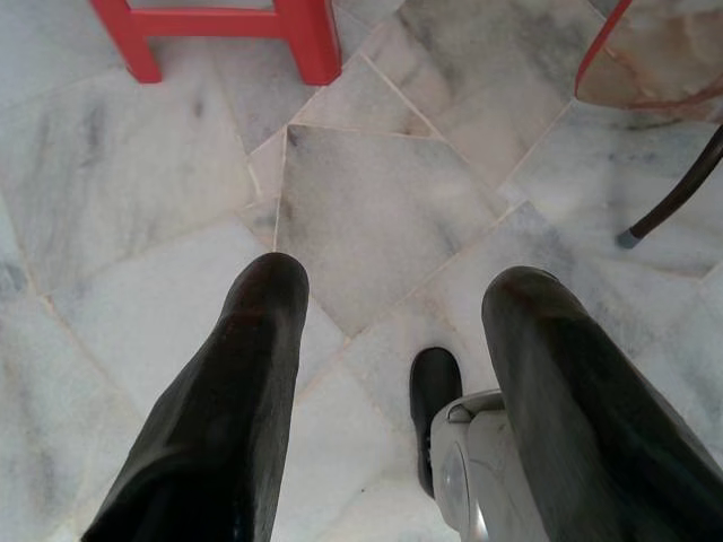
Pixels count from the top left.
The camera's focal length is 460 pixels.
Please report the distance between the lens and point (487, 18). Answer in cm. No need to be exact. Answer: 72cm or so.
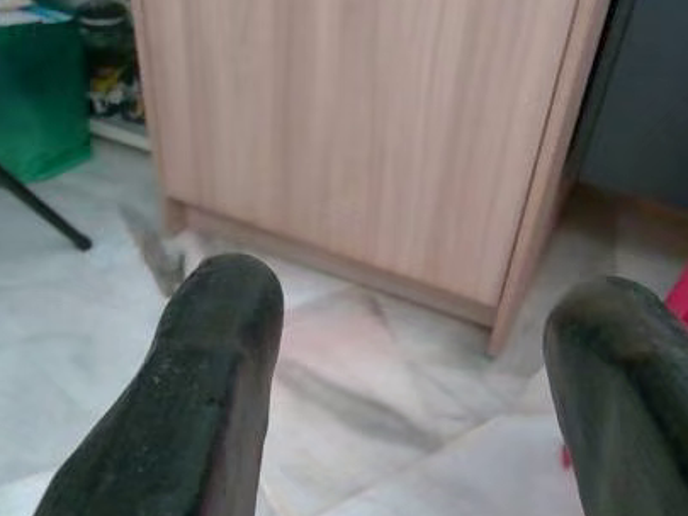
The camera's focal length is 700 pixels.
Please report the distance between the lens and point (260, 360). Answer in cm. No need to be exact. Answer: 9cm or so.
